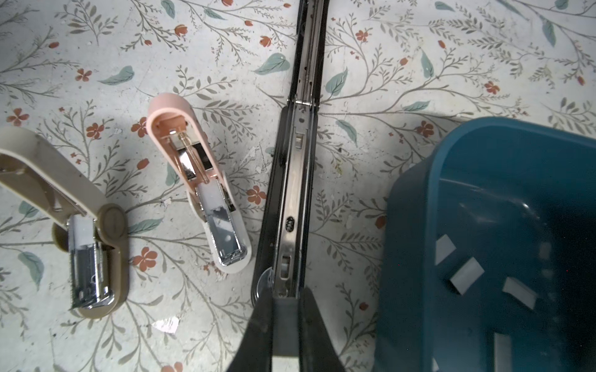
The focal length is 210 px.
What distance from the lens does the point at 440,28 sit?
0.221 m

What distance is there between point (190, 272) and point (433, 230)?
0.506 ft

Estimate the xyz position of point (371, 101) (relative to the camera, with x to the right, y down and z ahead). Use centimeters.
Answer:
(7.9, -6.9, 19.4)

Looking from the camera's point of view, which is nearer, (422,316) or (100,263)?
(422,316)

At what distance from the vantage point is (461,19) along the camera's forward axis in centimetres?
22.6

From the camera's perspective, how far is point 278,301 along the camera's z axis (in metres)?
0.087

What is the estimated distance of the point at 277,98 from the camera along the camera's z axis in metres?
0.186

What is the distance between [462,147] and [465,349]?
0.136 m

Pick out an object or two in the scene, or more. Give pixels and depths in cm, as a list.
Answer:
- opened pink stapler [199,180]: 14.0 cm
- small pale scrap [166,323]: 14.1 cm
- blue tray [413,209]: 11.9 cm
- long black stapler [290,193]: 14.2 cm
- opened beige stapler [87,245]: 13.1 cm

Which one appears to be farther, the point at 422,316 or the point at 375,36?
the point at 375,36

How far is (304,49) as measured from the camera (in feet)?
0.553

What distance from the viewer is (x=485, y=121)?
11.9 cm

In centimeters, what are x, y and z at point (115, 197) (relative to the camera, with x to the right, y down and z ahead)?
(-12.8, 1.1, 15.6)

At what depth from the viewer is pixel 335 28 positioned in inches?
8.22

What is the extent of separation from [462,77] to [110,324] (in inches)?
13.95

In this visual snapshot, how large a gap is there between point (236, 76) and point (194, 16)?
72 mm

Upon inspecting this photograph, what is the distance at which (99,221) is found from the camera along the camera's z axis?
0.129m
